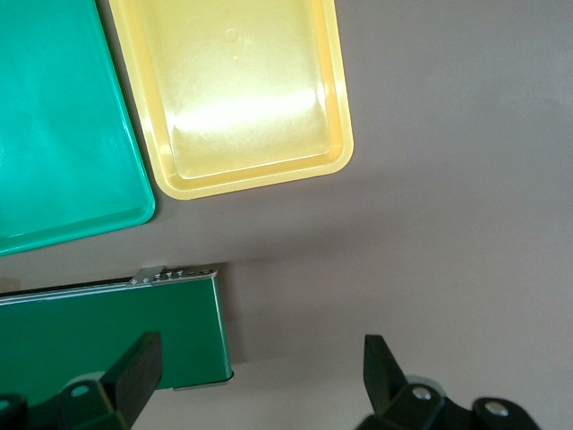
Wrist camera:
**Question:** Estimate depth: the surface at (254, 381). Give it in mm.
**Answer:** 552

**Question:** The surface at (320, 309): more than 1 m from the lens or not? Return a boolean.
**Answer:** False

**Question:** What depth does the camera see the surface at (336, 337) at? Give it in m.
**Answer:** 0.544

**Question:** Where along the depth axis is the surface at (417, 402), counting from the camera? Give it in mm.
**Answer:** 100

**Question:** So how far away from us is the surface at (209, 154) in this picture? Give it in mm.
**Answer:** 476

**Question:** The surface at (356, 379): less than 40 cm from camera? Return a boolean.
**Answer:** False

